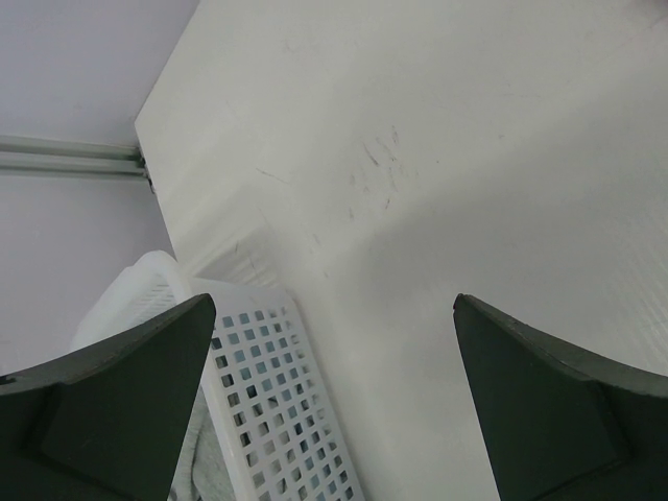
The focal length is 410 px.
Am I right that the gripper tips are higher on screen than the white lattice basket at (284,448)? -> Yes.
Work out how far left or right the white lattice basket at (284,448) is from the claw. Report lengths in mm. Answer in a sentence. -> Measured left/right from the fingertips, the white lattice basket at (284,448) sits 27 mm left.
